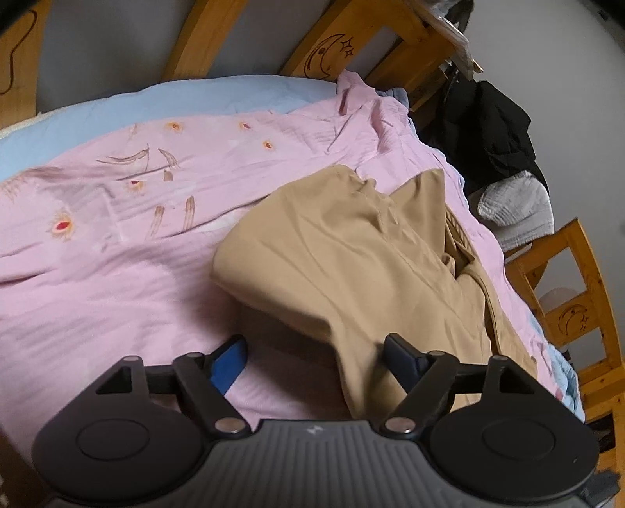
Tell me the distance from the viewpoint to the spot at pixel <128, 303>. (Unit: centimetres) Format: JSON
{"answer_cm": 12.4}

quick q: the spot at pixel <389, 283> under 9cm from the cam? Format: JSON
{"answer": false}

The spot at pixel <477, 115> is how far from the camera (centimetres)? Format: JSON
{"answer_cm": 71.9}

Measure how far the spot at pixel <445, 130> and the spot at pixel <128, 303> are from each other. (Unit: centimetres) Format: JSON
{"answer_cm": 97.9}

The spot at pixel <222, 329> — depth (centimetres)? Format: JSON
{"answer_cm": 15.0}

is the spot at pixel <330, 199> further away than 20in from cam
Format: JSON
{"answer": false}

